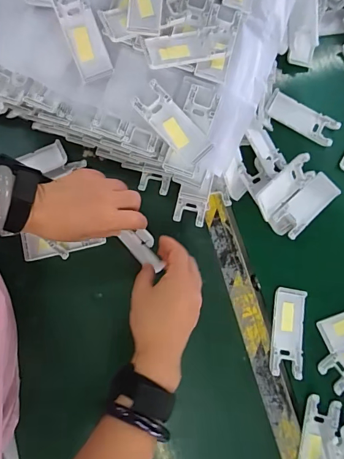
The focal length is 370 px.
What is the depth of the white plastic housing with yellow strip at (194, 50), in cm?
43.5
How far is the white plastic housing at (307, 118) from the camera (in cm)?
52.8
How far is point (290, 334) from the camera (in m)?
0.46
